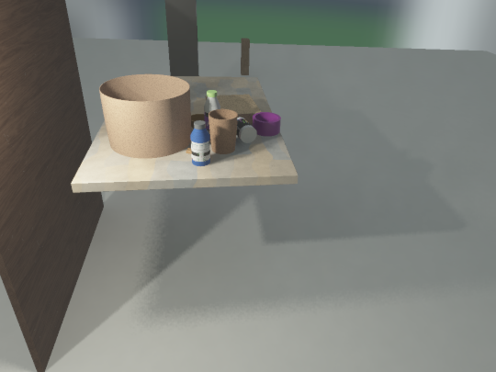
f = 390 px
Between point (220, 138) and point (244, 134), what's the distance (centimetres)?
10.5

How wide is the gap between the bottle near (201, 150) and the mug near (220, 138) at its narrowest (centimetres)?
3.6

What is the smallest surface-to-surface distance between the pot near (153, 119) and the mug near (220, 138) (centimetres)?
6.1

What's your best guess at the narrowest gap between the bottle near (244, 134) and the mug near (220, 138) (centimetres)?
1.0

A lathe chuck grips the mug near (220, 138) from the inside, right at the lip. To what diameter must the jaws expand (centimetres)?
7.8

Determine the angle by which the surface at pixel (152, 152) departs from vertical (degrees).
3

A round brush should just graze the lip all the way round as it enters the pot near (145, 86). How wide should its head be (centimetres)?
24.0

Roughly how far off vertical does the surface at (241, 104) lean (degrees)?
90

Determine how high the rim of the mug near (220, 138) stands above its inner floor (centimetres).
10.9

